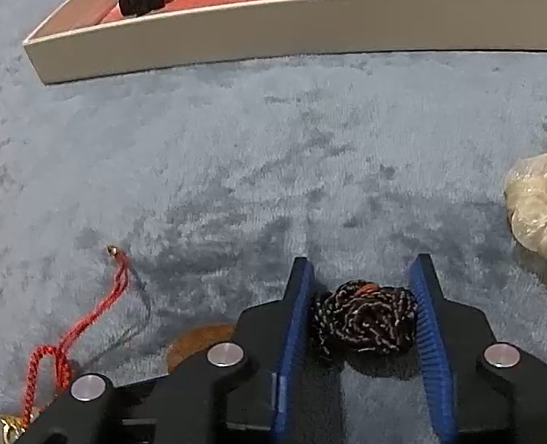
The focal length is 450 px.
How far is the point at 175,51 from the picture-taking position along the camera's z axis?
0.768 ft

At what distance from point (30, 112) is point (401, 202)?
235mm

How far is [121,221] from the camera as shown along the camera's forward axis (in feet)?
0.573

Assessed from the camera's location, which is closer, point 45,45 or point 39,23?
point 45,45

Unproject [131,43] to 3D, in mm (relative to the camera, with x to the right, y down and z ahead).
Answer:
(-84, -97, 235)

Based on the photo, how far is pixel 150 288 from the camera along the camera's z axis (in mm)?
151

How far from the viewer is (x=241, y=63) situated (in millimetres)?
228

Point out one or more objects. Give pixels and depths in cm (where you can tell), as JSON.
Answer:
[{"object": "jewelry tray", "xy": [299, 34], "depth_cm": 21.1}, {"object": "red cord charm", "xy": [64, 353]}]

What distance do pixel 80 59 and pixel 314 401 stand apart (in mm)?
236

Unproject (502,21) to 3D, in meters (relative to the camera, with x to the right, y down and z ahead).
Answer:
(0.107, -0.094, 0.180)

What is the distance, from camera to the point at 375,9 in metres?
0.192

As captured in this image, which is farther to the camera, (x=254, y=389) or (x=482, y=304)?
(x=482, y=304)

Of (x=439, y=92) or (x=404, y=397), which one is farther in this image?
(x=439, y=92)

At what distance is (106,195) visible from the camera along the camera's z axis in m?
0.186

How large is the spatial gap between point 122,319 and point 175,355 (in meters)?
0.028

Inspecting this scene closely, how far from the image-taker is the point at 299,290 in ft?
0.349

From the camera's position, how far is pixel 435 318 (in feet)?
0.295

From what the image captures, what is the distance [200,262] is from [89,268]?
0.047m
